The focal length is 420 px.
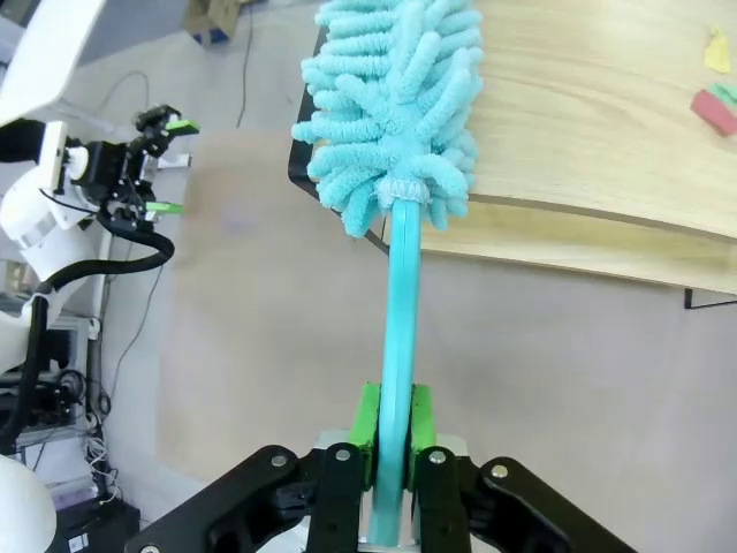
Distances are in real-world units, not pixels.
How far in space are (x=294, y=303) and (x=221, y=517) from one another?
20.02 inches

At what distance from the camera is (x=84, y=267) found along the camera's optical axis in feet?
1.589

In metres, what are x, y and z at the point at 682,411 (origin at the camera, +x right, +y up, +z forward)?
(0.431, -0.172, 0.434)

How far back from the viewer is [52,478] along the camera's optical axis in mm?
1531

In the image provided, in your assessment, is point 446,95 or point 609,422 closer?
point 446,95

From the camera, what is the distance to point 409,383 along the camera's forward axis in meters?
0.133

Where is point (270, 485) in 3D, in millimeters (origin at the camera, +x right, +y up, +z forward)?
(-26, -54, 102)

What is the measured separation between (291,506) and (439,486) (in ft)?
0.139

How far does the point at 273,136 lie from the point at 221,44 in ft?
5.415

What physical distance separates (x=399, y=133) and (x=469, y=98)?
0.100ft

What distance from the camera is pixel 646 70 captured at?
0.176 meters

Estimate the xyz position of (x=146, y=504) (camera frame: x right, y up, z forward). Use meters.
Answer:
(-1.104, -1.094, 1.686)

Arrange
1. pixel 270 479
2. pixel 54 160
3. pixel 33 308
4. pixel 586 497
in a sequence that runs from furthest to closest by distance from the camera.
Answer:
pixel 586 497, pixel 33 308, pixel 54 160, pixel 270 479

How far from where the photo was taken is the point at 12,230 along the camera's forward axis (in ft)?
1.375

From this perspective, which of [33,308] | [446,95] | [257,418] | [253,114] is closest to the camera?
[446,95]

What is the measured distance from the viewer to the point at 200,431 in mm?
619

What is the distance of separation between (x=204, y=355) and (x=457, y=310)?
0.397 meters

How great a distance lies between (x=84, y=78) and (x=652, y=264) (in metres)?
3.214

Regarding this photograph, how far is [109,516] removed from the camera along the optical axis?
1559 millimetres

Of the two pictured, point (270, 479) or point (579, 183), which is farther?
point (579, 183)

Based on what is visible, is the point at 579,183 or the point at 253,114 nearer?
the point at 579,183

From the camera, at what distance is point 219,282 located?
627 millimetres

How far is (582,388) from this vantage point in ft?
1.572
